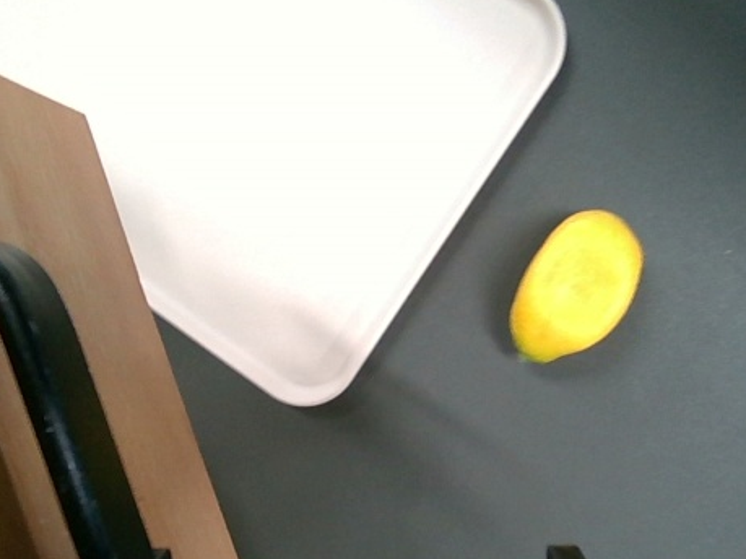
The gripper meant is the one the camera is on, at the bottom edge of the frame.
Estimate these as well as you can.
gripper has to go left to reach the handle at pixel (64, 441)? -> yes
